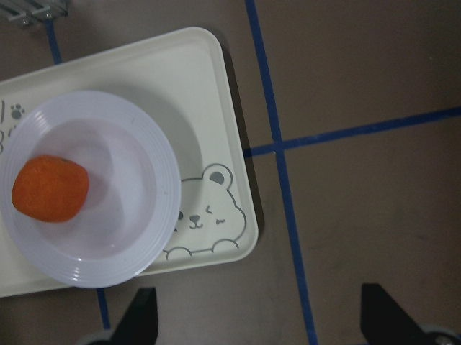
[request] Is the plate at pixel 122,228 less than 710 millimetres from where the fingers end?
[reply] yes
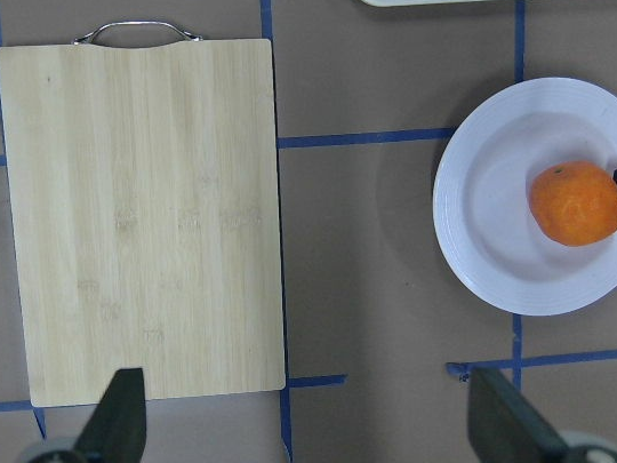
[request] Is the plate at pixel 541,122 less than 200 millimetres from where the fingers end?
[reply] no
